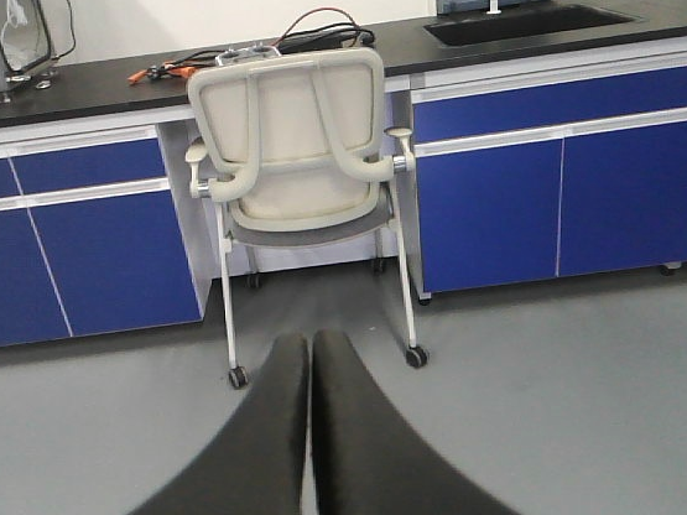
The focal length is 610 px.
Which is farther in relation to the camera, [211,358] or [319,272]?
[319,272]

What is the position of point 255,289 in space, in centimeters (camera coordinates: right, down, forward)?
(-30.5, 10.9, 210.7)

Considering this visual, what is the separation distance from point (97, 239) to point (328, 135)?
0.752 meters

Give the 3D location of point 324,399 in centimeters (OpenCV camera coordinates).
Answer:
(-0.3, 2.1, 9.3)

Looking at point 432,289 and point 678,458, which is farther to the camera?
point 432,289

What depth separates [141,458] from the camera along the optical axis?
146.7 cm

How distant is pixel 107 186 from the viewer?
1.583 meters

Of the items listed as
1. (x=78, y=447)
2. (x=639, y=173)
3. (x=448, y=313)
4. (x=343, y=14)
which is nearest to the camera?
(x=78, y=447)

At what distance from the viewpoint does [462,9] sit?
80.00 inches

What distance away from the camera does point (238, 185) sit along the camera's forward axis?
1.398 metres

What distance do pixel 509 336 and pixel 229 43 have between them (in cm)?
130.5

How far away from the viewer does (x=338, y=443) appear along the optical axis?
80mm

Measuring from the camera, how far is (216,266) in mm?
1974

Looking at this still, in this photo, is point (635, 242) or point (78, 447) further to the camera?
point (635, 242)

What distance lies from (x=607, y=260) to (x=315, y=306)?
873 mm

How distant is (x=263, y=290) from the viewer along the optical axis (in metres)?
2.093

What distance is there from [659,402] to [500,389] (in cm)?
34.4

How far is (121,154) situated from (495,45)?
992mm

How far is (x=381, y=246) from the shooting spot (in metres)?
2.091

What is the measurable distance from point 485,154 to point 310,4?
0.848 metres

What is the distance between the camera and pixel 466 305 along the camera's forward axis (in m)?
1.879

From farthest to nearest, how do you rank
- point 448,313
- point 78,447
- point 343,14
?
point 343,14 > point 448,313 > point 78,447

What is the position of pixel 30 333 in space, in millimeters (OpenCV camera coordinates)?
(-927, 225, 1784)
